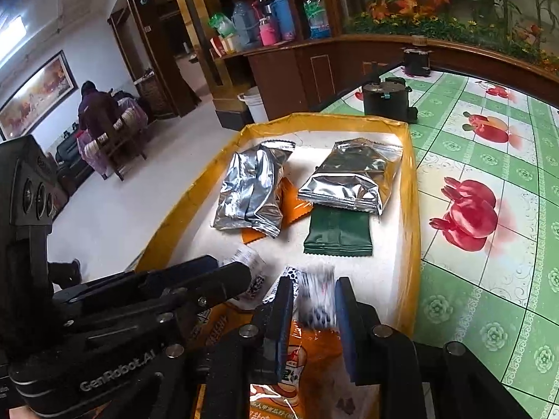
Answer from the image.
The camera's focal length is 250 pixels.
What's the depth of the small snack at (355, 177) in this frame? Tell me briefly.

Its depth is about 18.6 cm.

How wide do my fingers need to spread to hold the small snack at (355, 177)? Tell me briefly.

Best guess: 6.1 cm.

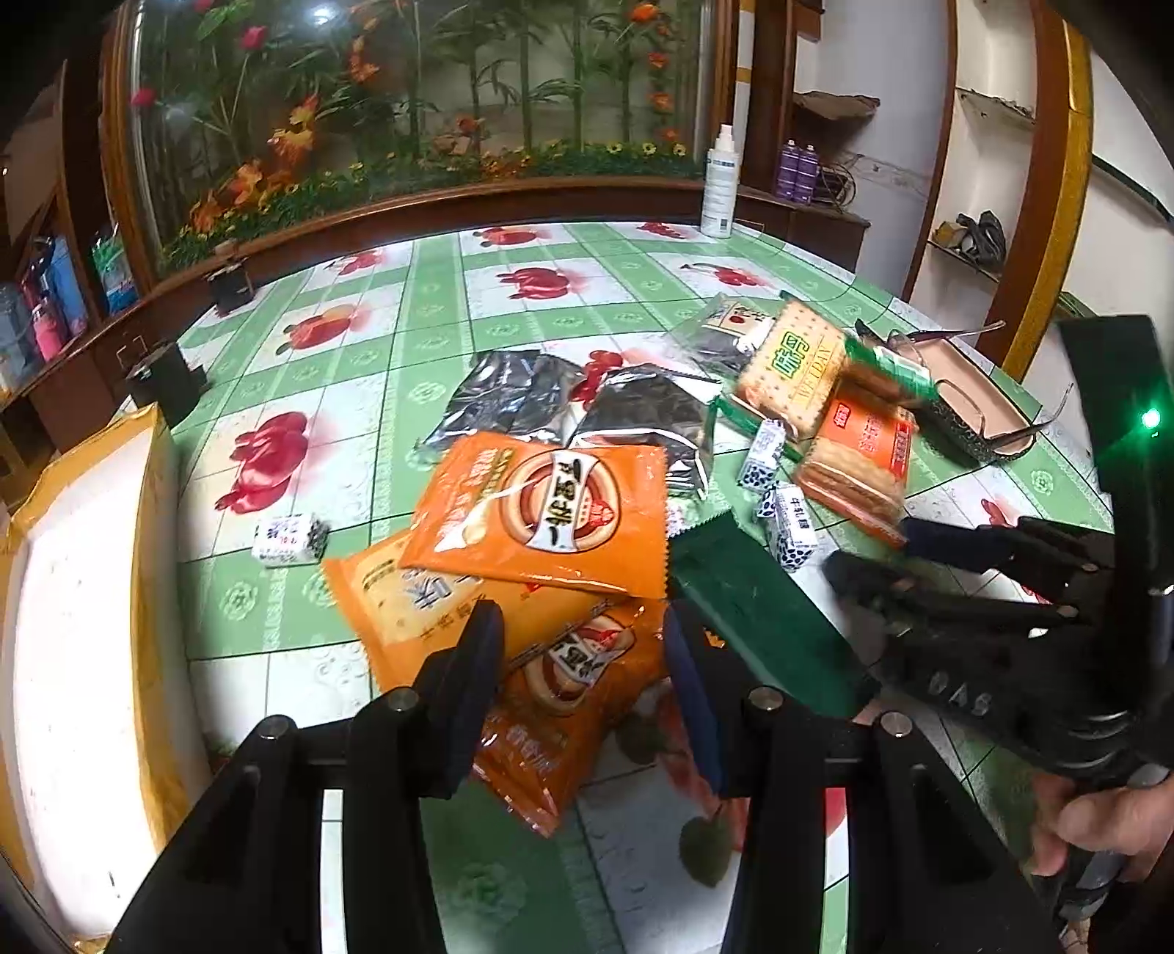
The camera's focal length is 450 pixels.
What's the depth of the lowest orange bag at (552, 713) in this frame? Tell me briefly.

Its depth is about 11.8 cm.

